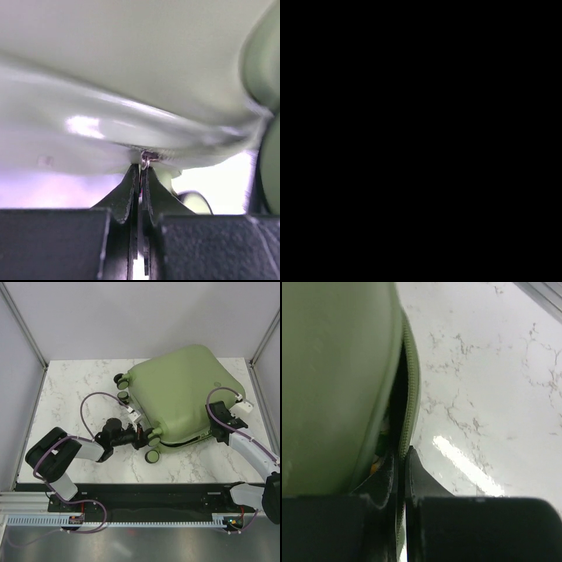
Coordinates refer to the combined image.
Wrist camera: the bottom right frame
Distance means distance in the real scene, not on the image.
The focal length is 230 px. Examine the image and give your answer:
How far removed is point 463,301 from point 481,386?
0.328 feet

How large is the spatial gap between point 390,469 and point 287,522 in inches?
2.92

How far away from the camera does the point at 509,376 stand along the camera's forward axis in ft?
0.845

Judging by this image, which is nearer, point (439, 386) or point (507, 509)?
point (507, 509)

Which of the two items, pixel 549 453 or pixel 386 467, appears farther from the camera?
pixel 549 453

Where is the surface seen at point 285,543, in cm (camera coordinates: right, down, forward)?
(-1.9, 1.7, 3.0)

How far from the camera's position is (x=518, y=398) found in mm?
256

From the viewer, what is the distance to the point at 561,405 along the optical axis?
10.11 inches

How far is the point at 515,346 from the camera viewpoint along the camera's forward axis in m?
0.260

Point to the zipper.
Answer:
[409,398]

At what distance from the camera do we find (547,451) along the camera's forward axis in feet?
0.831

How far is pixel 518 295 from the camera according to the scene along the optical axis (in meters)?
0.264

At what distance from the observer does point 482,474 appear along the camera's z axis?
250 mm

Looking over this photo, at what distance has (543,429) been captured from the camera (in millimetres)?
255

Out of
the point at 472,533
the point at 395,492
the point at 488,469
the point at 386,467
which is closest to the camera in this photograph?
the point at 472,533

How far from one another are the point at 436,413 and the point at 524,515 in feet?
0.722

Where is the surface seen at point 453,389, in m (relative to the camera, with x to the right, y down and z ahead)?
(0.034, -0.036, 0.255)
